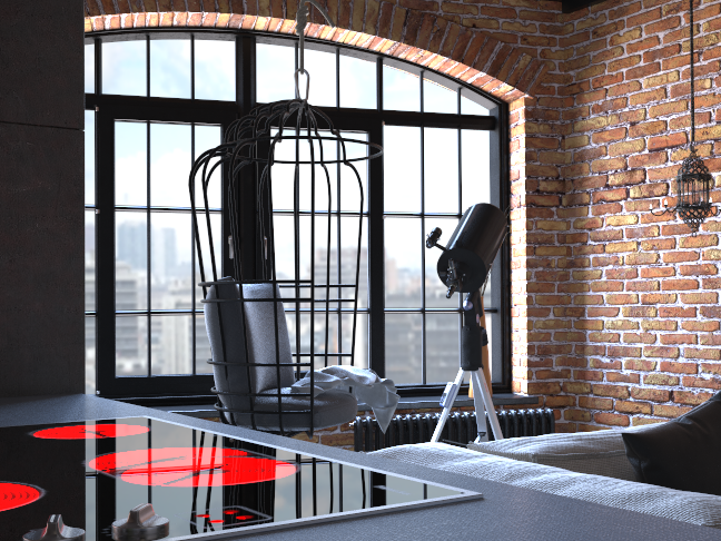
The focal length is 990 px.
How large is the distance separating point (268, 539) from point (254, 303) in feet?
9.33

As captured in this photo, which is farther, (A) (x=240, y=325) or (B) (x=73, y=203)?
(A) (x=240, y=325)

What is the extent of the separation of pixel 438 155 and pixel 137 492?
4264 cm

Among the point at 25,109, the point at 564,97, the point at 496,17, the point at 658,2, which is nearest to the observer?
the point at 25,109

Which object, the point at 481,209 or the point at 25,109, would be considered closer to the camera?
the point at 25,109

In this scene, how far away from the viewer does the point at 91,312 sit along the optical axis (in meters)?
4.89

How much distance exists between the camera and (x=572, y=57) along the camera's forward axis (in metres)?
5.27

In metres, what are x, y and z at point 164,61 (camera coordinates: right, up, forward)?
(-8.26, 8.80, 42.31)

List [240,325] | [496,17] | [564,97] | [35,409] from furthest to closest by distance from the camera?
[564,97]
[496,17]
[240,325]
[35,409]

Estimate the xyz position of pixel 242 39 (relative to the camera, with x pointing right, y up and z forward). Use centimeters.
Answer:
(-60, 118, 512)

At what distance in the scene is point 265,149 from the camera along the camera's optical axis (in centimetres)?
513

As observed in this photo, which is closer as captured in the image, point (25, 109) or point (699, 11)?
point (25, 109)

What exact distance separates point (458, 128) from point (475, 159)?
124 ft

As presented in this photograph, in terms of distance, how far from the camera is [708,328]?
4497 mm

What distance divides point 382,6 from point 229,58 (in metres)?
38.9

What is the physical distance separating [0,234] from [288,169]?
41.4m

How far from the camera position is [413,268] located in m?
42.9

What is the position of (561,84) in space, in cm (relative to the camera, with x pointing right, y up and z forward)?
(109, 101, 532)

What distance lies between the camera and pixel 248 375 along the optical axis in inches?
127

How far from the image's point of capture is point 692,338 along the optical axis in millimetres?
4569

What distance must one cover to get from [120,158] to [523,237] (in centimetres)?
3835

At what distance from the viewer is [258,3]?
15.9 ft

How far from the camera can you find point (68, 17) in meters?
1.91
